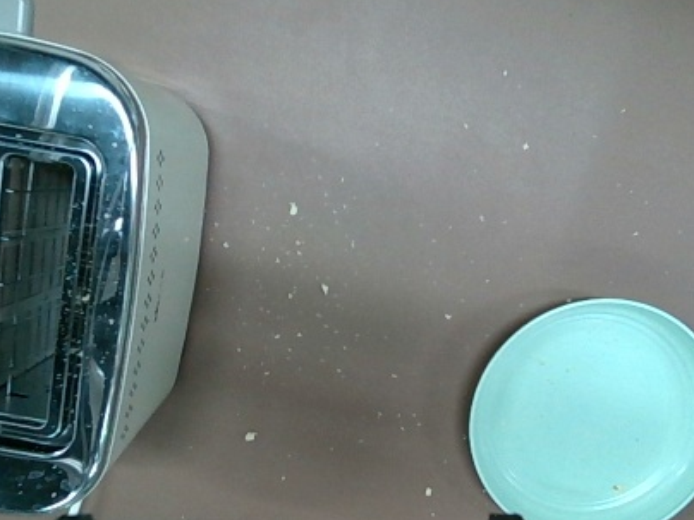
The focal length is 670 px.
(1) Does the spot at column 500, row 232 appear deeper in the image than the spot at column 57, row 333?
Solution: Yes
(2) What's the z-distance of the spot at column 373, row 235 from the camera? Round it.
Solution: 0.51 m
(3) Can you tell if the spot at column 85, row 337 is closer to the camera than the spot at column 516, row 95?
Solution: Yes
